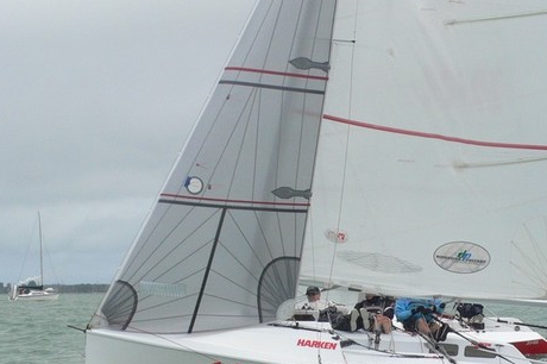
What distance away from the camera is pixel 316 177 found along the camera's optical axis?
15894 millimetres

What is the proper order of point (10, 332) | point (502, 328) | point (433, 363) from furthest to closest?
point (10, 332)
point (502, 328)
point (433, 363)

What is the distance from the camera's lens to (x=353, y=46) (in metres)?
16.0

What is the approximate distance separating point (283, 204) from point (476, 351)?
3.30m

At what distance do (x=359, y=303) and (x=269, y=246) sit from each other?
226 cm

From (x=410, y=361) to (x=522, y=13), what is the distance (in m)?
4.86

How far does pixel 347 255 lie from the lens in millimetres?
15936

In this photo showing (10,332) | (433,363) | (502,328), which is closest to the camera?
(433,363)

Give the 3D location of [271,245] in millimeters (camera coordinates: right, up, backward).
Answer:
(-20, -824, -15746)

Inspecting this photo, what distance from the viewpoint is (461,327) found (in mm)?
23604

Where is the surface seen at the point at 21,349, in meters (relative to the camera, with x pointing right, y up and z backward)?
(-6.26, -4.17, -30.77)

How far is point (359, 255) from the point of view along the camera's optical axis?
1596 centimetres

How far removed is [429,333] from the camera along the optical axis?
52.8ft

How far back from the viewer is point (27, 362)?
84.1ft

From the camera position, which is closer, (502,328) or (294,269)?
(294,269)

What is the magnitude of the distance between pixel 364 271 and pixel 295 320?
1.14 meters

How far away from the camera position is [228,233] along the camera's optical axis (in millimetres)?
15519

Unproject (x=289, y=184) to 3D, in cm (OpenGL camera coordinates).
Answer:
(21, -4, -1589)

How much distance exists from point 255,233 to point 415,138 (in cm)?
249

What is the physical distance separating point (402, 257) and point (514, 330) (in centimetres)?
1205

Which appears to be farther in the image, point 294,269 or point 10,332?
point 10,332

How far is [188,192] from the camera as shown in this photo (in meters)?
15.5
